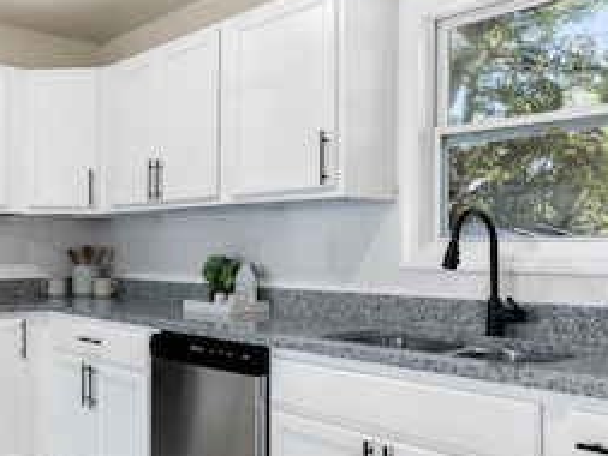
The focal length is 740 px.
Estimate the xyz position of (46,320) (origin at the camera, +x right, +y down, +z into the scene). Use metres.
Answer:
(-1.34, 0.48, 3.75)

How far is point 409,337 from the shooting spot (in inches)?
109

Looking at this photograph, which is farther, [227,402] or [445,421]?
[227,402]

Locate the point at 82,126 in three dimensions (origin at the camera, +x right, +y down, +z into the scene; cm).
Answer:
(-125, -57, 412)

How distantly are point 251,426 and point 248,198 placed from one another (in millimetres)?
1032

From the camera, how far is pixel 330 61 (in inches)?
111

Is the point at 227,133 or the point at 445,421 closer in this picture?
the point at 445,421

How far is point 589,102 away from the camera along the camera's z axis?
2564mm

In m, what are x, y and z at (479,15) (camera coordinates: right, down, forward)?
(0.63, -0.78, 2.82)

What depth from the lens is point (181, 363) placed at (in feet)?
9.11

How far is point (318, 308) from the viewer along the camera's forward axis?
10.6 feet

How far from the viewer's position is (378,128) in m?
2.90

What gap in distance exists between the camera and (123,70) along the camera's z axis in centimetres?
395

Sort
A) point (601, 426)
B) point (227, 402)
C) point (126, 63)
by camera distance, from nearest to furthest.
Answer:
point (601, 426), point (227, 402), point (126, 63)

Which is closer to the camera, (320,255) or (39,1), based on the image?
(320,255)

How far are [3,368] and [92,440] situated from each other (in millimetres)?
657

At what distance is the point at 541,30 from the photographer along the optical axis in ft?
8.83

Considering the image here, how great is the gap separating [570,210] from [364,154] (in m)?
0.75

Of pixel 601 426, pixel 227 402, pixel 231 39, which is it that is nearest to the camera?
pixel 601 426

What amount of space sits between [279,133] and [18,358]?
184cm

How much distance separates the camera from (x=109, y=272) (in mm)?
4602

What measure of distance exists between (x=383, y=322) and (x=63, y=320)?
5.49 ft

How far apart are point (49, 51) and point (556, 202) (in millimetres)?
3353
